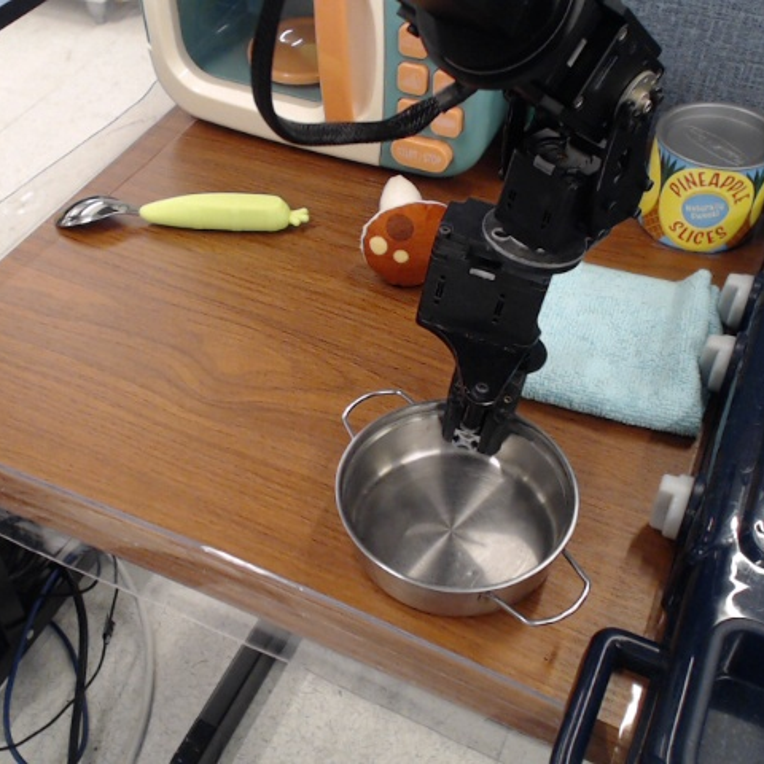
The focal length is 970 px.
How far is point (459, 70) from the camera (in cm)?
26.2
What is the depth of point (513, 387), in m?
0.391
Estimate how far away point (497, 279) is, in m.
0.368
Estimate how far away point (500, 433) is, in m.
0.408
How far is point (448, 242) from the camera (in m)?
0.366
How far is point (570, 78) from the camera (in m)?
0.291
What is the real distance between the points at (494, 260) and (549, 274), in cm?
2.2
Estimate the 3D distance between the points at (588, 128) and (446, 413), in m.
0.146
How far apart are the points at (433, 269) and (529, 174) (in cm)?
5.4
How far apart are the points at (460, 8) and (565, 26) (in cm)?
3.9
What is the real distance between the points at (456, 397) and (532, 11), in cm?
18.7
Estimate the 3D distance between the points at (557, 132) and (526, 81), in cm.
10.5
